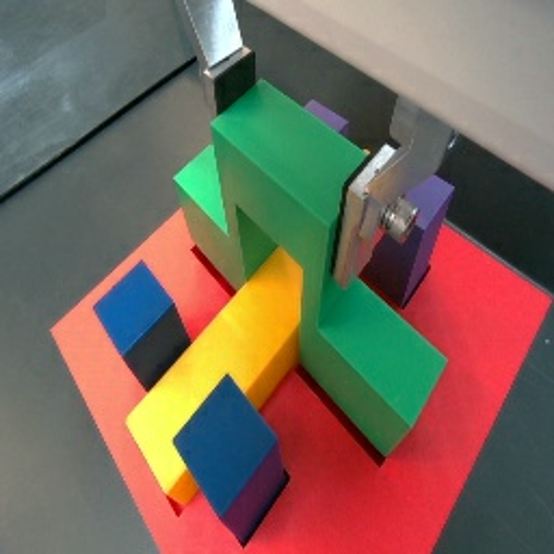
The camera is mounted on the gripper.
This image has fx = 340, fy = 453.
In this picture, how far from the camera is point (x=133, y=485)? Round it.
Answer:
Point (x=133, y=485) is at a depth of 0.18 meters.
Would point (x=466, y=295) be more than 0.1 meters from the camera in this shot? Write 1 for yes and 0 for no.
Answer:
1
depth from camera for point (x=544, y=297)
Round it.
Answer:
Point (x=544, y=297) sits 0.21 meters from the camera.
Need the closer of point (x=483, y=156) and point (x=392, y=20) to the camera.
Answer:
From the camera's viewpoint, the closer of point (x=483, y=156) and point (x=392, y=20) is point (x=392, y=20).
